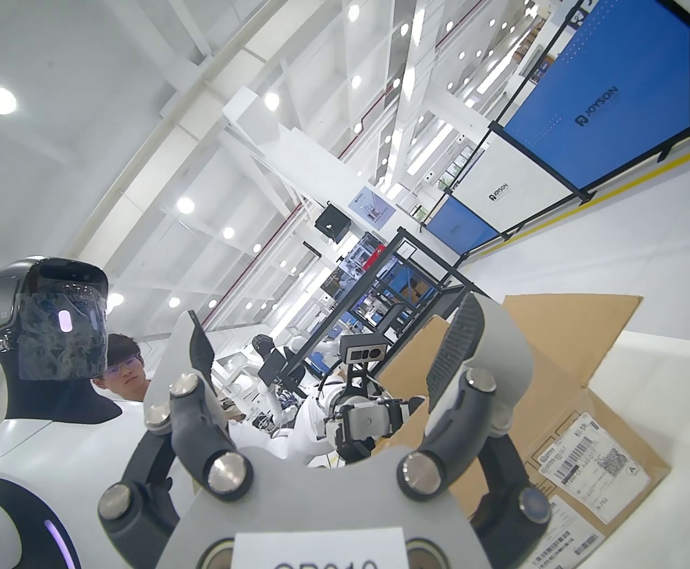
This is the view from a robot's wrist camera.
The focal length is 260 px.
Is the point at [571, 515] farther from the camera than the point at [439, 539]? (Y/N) Y
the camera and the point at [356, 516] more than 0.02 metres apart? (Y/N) Y
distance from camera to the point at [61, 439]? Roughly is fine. 0.35 metres.
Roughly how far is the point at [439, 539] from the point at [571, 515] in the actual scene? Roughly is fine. Around 0.38 metres, point to point.
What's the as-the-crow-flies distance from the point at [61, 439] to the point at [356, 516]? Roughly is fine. About 0.54 metres.
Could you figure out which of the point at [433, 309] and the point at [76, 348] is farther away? The point at [433, 309] is farther.
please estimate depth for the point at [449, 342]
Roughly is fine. I'd say 0.09 metres.
